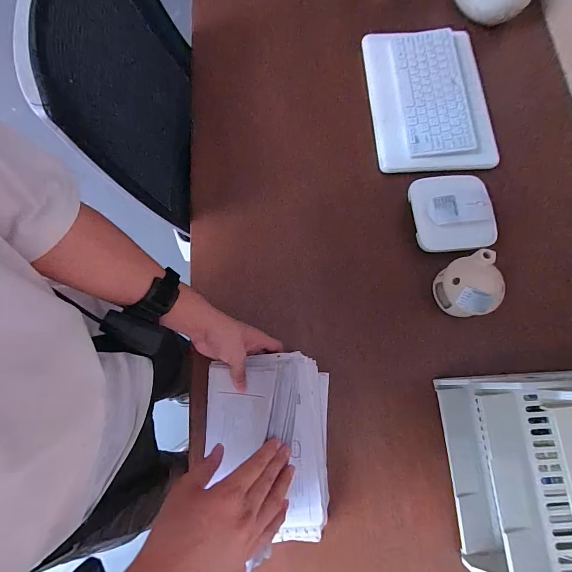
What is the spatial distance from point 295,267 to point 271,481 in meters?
0.379

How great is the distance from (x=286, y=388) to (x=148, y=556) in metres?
0.214

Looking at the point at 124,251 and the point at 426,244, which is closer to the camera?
the point at 124,251

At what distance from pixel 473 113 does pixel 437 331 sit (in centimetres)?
41.6

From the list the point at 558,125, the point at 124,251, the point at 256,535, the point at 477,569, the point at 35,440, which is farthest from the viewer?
the point at 558,125

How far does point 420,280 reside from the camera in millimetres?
590

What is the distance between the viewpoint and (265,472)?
350mm

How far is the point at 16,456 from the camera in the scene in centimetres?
24.5

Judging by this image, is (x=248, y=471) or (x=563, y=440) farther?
(x=563, y=440)

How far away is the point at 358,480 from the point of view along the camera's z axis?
530 millimetres

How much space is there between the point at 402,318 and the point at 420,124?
1.215 ft

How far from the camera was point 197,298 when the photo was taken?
439 millimetres

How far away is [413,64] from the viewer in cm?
63.8

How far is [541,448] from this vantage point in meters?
0.411

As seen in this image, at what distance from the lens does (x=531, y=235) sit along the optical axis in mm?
608

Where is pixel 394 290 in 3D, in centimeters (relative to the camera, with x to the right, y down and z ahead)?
(20.1, 0.9, 60.4)

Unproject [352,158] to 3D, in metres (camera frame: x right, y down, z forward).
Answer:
(0.136, -0.260, 0.664)

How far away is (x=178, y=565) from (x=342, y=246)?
1.729 ft

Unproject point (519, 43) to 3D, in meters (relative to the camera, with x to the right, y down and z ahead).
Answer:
(0.521, -0.540, 0.727)

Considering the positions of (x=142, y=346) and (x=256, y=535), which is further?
(x=142, y=346)

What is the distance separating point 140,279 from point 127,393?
6.82 inches

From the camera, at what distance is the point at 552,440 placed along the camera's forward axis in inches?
16.09

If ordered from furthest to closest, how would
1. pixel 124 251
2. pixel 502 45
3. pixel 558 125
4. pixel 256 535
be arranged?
1. pixel 502 45
2. pixel 558 125
3. pixel 124 251
4. pixel 256 535
